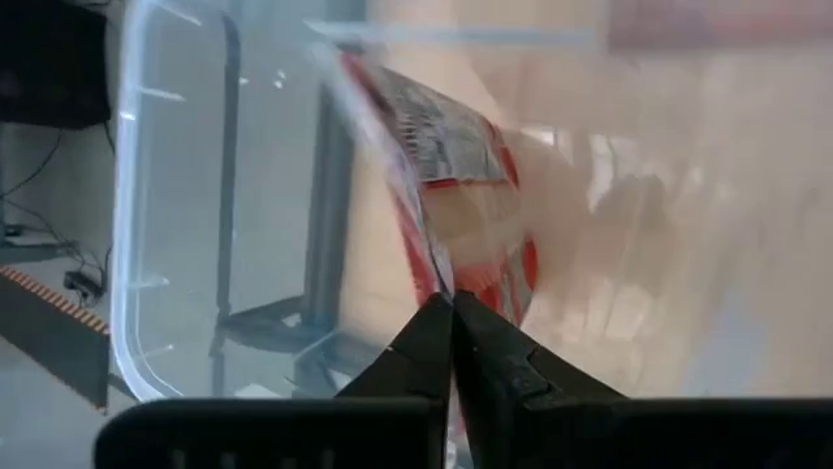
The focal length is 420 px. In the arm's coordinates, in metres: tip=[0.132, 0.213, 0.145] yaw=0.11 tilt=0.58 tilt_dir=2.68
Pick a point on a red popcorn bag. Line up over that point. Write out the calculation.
Red popcorn bag: pixel (448, 196)
Going straight down, the gripper lands at: (563, 261)
Gap right in the picture ~ -0.006 m
Gap up in the picture ~ 0.030 m
Picture right, in the arm's axes = (cos(yaw), sin(yaw)) = (cos(0.11), sin(0.11)) = (0.994, 0.110)
Picture up, in the arm's axes = (-sin(yaw), cos(yaw)) = (-0.110, 0.994)
Move = gap right * picture right + gap up * picture up = -0.006 * (0.994, 0.110) + 0.030 * (-0.110, 0.994) = (-0.009, 0.029) m
Target = tip + move = (0.132, 0.213) + (-0.009, 0.029) = (0.123, 0.242) m
Length of the move = sqrt((-0.009)**2 + 0.029**2) = 0.030 m
Lined up before the move (within 0.02 m)? 0.030 >= 0.02, so no
